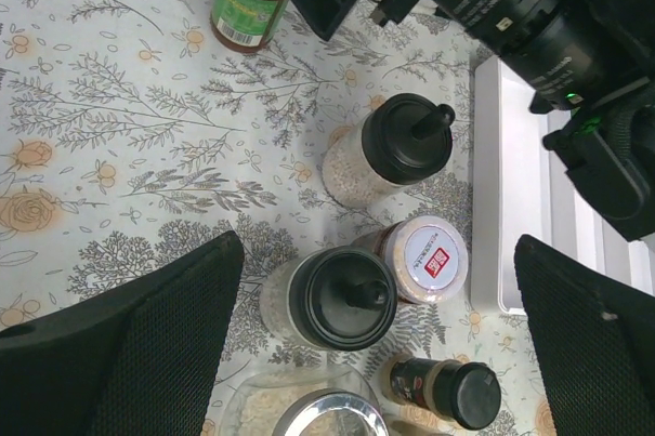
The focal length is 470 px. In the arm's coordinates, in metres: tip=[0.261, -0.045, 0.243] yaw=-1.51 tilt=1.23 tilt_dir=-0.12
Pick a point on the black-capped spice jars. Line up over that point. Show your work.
Black-capped spice jars: pixel (342, 298)
Spot straight below the gripper: (244, 291)
Offset right in the picture ≈ 0.036 m
Offset up in the picture ≈ -0.010 m
Picture right, in the arm's axes = (cos(yaw), sin(yaw)) = (cos(-1.51), sin(-1.51)) = (0.061, -0.998)
Picture up, in the arm's axes = (-sin(yaw), cos(yaw)) = (0.998, 0.061)
Move = offset right × picture right + offset up × picture up = 0.036 × (0.061, -0.998) + (-0.010) × (0.998, 0.061) = (-0.008, -0.037) m
Goal = tip + move = (0.261, -0.045) + (-0.008, -0.037) = (0.253, -0.082) m
Length of the move = √((-0.008)² + (-0.037)²) = 0.038 m
Already lined up (within 0.02 m)? 0.038 ≥ 0.02, so no
